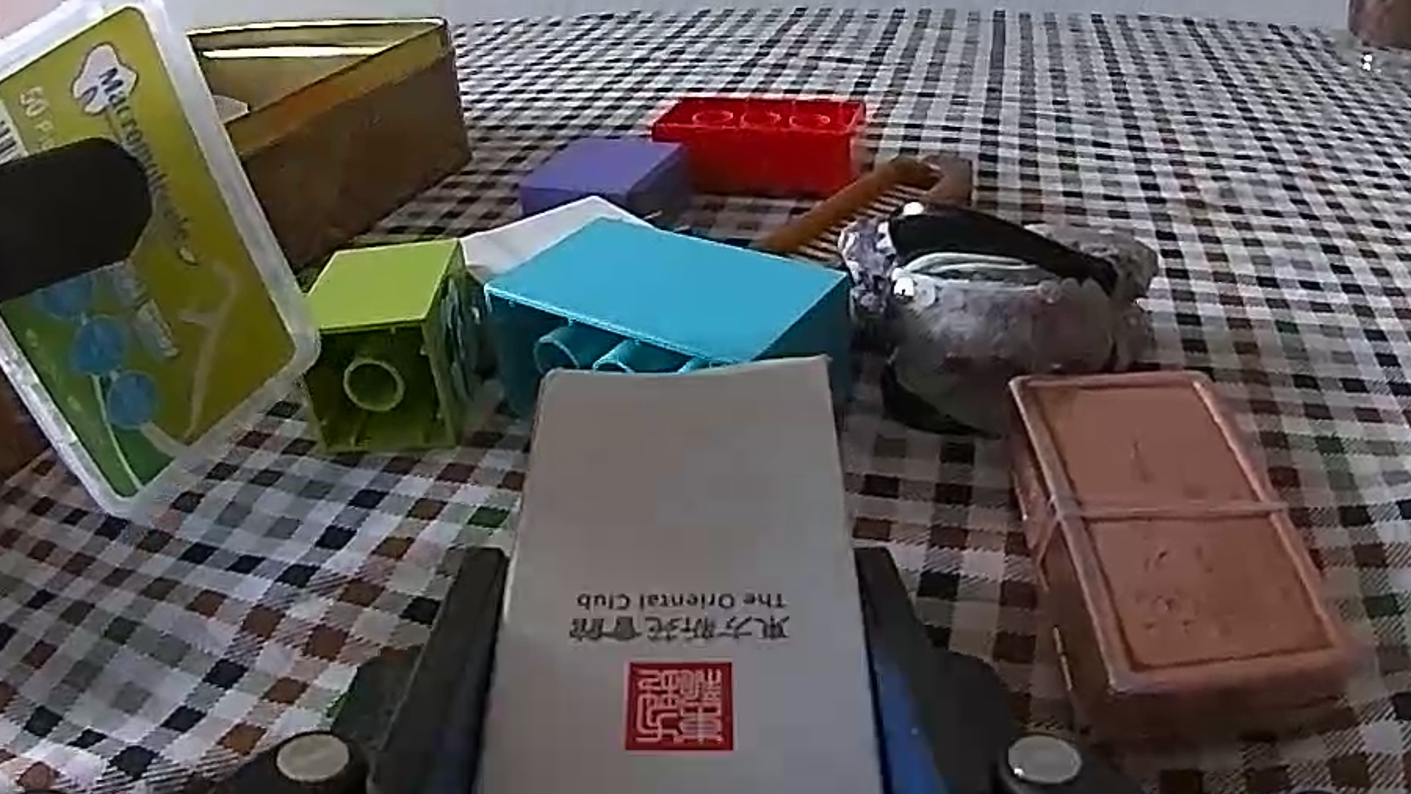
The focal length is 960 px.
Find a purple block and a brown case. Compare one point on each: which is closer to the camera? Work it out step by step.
Purple block: pixel (644, 176), depth ~ 26.6 cm
Brown case: pixel (1184, 600), depth ~ 11.9 cm
Depths: 11.9 < 26.6
Closer to the camera: brown case
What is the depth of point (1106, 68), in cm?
39.5
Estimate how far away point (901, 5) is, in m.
0.512
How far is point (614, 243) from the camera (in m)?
0.202
